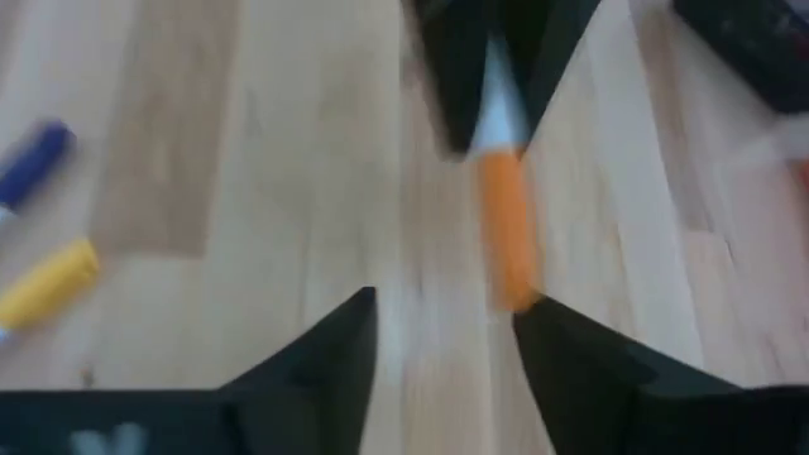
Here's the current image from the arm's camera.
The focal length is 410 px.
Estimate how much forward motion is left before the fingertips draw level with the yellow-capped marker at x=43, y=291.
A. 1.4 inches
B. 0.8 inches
A
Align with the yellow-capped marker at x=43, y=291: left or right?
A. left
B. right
A
